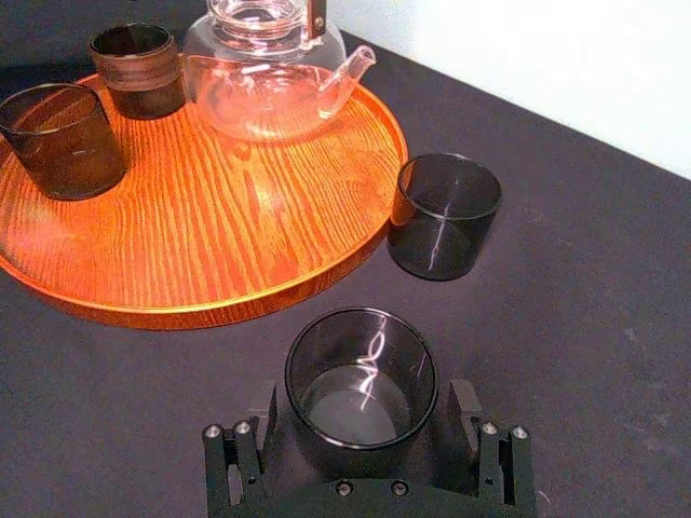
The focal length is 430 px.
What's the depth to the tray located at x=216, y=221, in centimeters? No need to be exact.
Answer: about 31 cm
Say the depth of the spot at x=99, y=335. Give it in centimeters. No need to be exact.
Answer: about 25 cm
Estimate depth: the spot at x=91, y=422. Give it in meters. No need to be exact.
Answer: about 0.22 m
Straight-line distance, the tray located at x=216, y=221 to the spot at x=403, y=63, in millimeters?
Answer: about 316 mm
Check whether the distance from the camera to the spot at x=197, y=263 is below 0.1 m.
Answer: no
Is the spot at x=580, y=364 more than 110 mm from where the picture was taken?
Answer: yes
